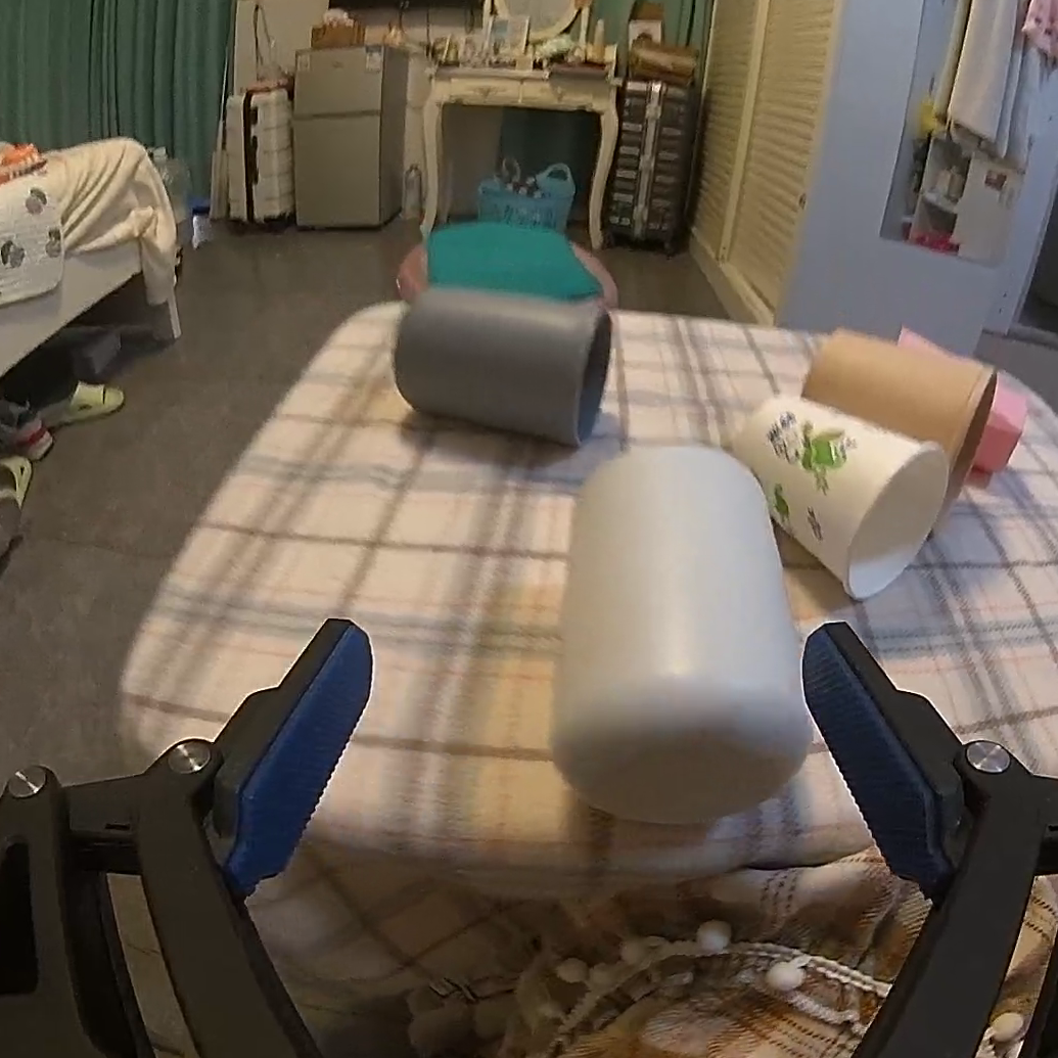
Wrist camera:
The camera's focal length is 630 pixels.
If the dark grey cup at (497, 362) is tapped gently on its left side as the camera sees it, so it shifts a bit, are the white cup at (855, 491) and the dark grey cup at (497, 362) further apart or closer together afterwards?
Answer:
closer together
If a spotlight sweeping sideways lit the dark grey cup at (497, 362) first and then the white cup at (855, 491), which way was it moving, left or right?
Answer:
right
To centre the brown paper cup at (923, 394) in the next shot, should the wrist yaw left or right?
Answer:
right
